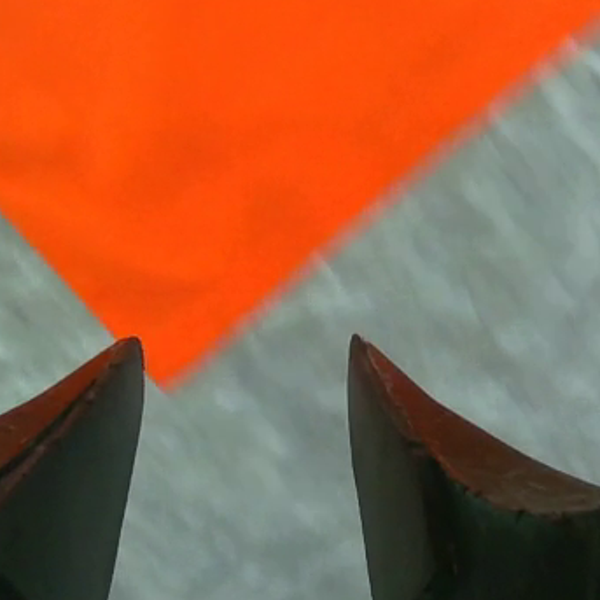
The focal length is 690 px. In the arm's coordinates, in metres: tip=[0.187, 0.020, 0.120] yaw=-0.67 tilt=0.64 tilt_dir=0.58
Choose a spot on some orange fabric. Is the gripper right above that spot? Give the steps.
Orange fabric: at (181, 60)
Spot straight below the gripper: (187, 240)
Gap right in the picture ~ -0.001 m
Gap up in the picture ~ 0.064 m
Picture right, in the arm's axes = (cos(yaw), sin(yaw)) = (cos(-0.67), sin(-0.67)) = (0.784, -0.621)
Picture up, in the arm's axes = (-sin(yaw), cos(yaw)) = (0.621, 0.784)
Move = gap right * picture right + gap up * picture up = -0.001 * (0.784, -0.621) + 0.064 * (0.621, 0.784) = (0.039, 0.051) m
New position = tip + move = (0.187, 0.020) + (0.039, 0.051) = (0.226, 0.071) m
Distance to move = sqrt(0.039**2 + 0.051**2) = 0.064 m
Lined up (within 0.02 m)? 0.064 >= 0.02, so no
